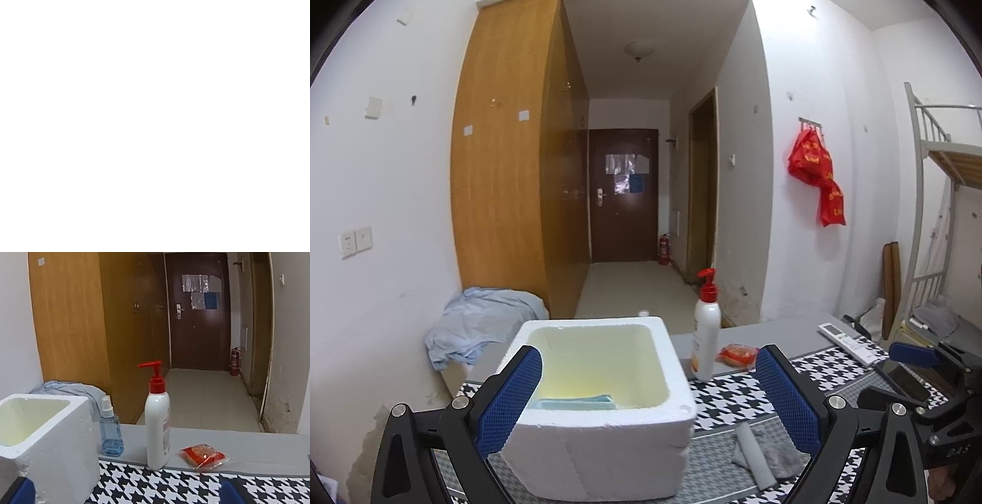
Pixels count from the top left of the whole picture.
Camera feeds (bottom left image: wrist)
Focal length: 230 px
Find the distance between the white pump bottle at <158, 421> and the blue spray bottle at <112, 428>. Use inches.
approx. 4.5 in
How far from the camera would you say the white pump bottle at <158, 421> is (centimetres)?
approx. 37.9 cm
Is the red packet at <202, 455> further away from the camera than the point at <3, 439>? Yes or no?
yes
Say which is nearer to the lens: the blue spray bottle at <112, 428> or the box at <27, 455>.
the box
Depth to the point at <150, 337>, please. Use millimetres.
approx. 2589 mm
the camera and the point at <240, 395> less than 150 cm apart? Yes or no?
no
